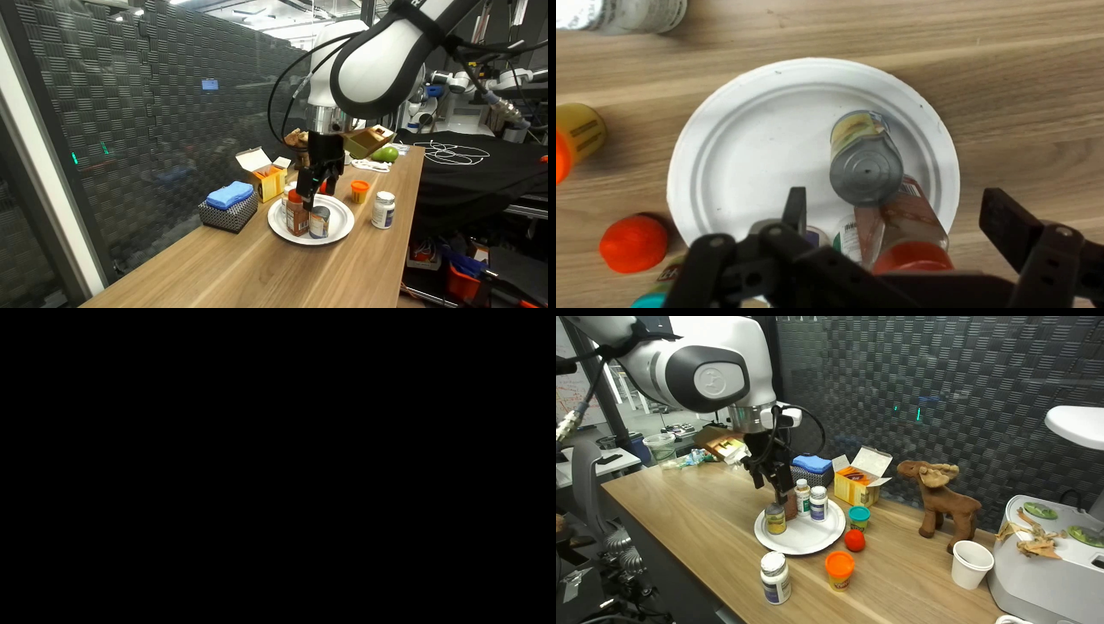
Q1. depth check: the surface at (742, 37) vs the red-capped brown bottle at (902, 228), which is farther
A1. the surface at (742, 37)

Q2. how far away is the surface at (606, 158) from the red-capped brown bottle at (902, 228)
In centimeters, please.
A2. ~22.6 cm

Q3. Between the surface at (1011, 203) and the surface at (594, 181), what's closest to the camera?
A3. the surface at (1011, 203)

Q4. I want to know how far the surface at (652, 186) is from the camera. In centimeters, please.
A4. ~26.3 cm

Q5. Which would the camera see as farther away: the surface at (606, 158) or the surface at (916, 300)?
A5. the surface at (606, 158)

